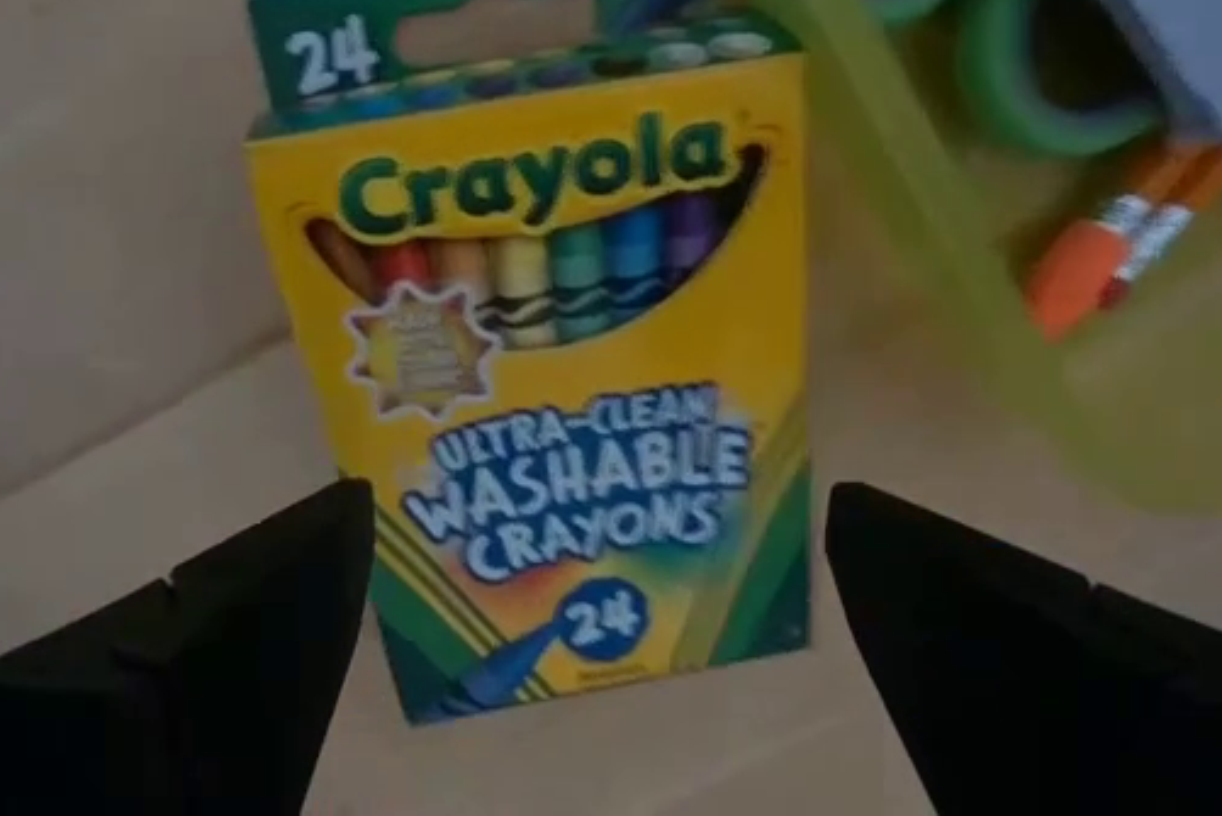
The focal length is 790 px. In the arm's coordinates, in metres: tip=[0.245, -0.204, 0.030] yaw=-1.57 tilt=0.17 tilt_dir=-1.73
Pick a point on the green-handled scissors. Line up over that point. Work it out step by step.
Green-handled scissors: at (984, 25)
Going straight down, the gripper lands at: (593, 485)
Gap right in the image ~ 0.061 m
Gap up in the image ~ 0.064 m
Image right, in the arm's axes = (cos(yaw), sin(yaw)) = (cos(-1.57), sin(-1.57)) = (0.001, -1.000)
Image up, in the arm's axes = (-sin(yaw), cos(yaw)) = (1.000, 0.001)
Move = gap right * image right + gap up * image up = 0.061 * (0.001, -1.000) + 0.064 * (1.000, 0.001) = (0.064, -0.061) m
Goal = tip + move = (0.245, -0.204) + (0.064, -0.061) = (0.309, -0.265) m
Distance to move = sqrt(0.064**2 + (-0.061)**2) = 0.088 m
Lined up before the move (within 0.02 m)? 0.088 >= 0.02, so no
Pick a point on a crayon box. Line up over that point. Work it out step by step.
Crayon box: at (539, 315)
Going straight down, the gripper lands at: (593, 485)
Gap right in the image ~ -0.008 m
Gap up in the image ~ 0.027 m
Image right, in the arm's axes = (cos(yaw), sin(yaw)) = (cos(-1.57), sin(-1.57)) = (0.001, -1.000)
Image up, in the arm's axes = (-sin(yaw), cos(yaw)) = (1.000, 0.001)
Move = gap right * image right + gap up * image up = -0.008 * (0.001, -1.000) + 0.027 * (1.000, 0.001) = (0.027, 0.008) m
Goal = tip + move = (0.245, -0.204) + (0.027, 0.008) = (0.272, -0.196) m
Distance to move = sqrt(0.027**2 + 0.008**2) = 0.028 m
Lined up before the move (within 0.02 m)? 0.028 >= 0.02, so no
